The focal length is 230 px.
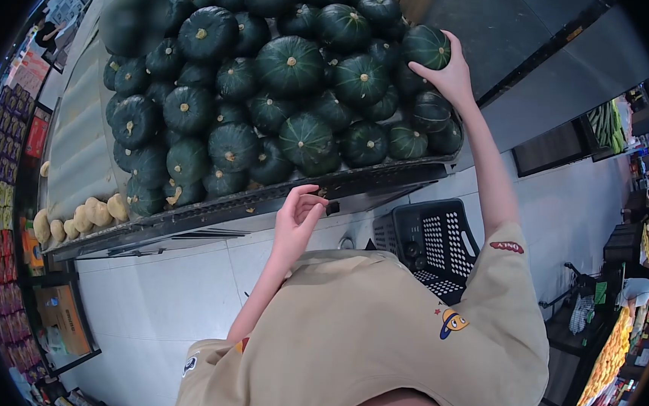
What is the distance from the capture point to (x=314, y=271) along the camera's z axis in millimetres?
385

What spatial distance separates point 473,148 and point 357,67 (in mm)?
230

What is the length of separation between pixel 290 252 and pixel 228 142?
0.651 ft

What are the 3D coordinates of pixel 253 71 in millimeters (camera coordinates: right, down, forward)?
(-121, -225, 339)

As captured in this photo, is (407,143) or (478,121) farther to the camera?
(407,143)

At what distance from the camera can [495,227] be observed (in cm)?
29.3

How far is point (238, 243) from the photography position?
1.41 meters

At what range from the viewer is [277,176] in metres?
0.44

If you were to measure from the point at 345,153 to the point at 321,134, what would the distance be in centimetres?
10.0

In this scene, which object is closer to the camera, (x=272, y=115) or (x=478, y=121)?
(x=478, y=121)

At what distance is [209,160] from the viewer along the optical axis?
1.272 feet

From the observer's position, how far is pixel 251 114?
1.345 feet

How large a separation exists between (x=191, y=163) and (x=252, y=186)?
156 mm

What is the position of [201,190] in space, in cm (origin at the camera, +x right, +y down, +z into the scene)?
(-26.3, -2.8, 45.0)

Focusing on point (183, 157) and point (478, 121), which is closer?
point (478, 121)

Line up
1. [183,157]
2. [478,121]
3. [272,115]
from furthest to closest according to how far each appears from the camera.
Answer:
[272,115]
[183,157]
[478,121]

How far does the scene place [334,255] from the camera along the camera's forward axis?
1.638 ft

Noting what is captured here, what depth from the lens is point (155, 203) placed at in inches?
15.86

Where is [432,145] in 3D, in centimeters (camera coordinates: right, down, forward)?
(24.4, -13.3, 47.6)

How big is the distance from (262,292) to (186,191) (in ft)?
0.86

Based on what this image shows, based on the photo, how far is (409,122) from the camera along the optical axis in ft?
1.48

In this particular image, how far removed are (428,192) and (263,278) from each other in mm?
1481

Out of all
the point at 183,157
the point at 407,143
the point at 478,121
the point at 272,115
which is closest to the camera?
the point at 478,121
